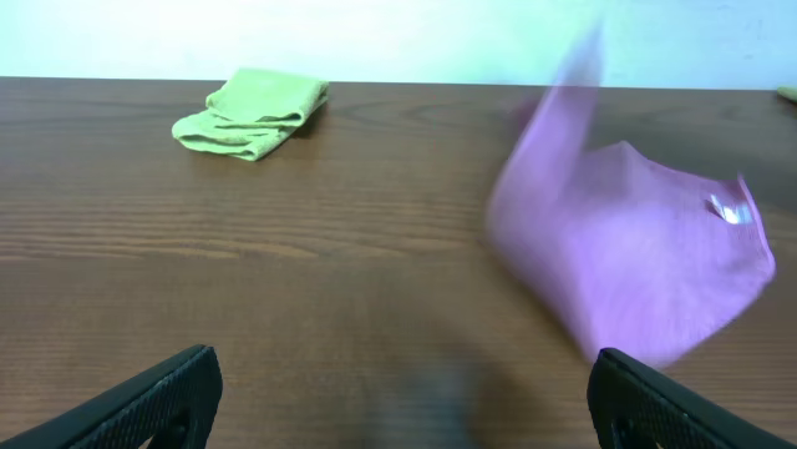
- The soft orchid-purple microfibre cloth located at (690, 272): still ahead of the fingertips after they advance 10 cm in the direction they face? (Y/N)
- Y
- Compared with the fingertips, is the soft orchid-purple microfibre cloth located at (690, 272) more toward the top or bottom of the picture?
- top
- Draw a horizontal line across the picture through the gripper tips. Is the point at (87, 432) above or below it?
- below
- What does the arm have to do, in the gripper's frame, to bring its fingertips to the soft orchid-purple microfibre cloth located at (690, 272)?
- right 23.7 cm; down 10.8 cm; forward 20.8 cm
